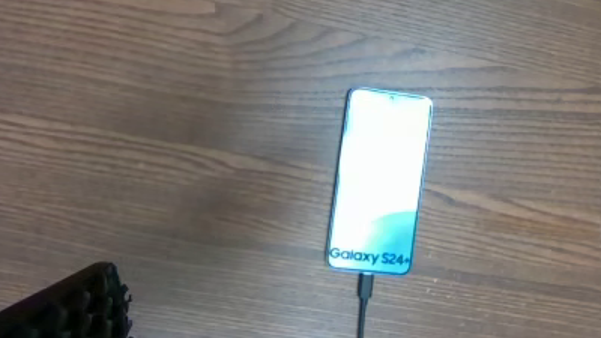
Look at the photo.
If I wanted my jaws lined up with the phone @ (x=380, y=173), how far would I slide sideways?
0.018 m to the right.

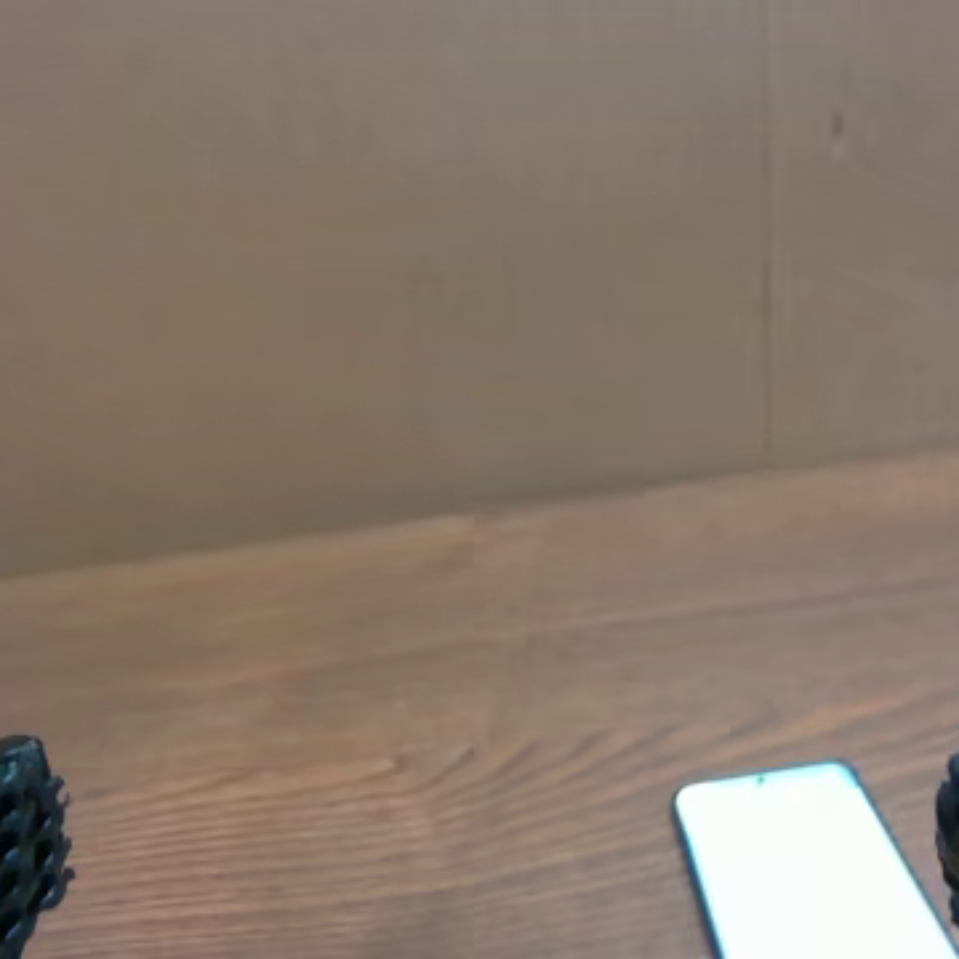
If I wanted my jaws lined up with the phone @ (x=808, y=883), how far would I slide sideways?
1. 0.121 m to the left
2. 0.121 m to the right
2

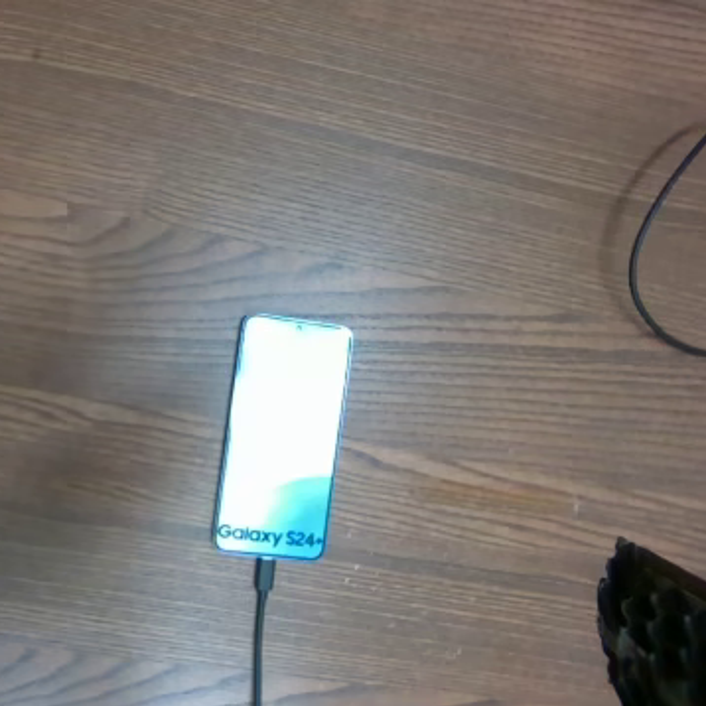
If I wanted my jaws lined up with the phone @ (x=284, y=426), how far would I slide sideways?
0.018 m to the right.

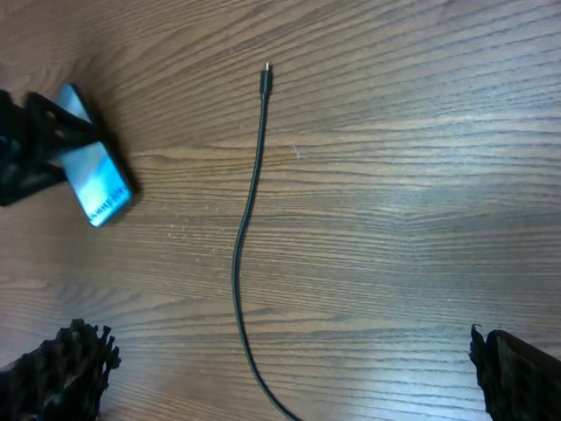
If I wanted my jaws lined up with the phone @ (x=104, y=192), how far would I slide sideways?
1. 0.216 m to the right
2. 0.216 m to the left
2

